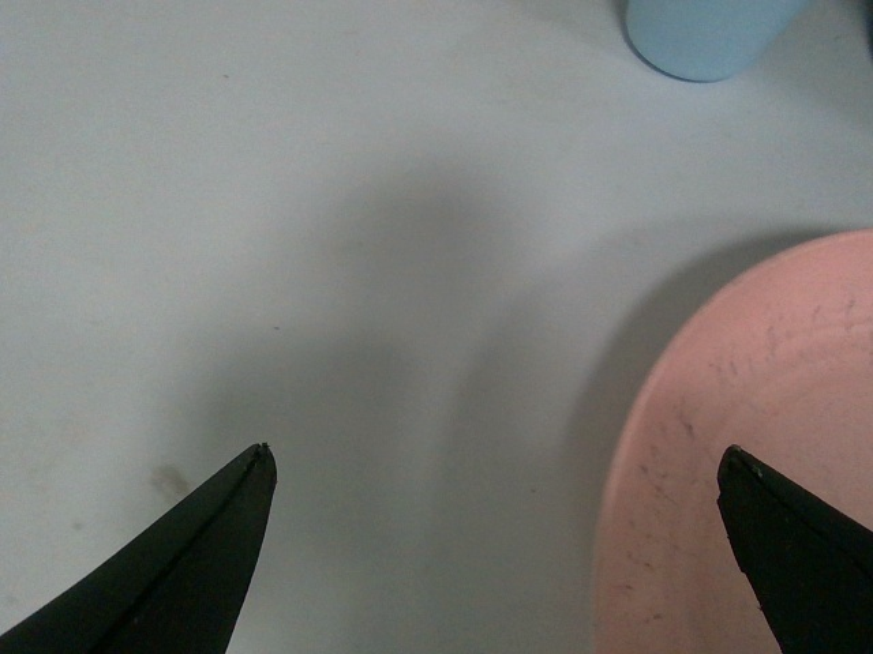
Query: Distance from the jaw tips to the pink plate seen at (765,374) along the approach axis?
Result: About 6.6 centimetres
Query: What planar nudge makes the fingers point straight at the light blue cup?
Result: Right 8.8 centimetres; up 6.4 centimetres
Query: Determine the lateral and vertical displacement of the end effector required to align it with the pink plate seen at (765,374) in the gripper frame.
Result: Right 9.7 centimetres; down 2.8 centimetres
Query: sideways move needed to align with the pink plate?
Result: Right 9.7 centimetres
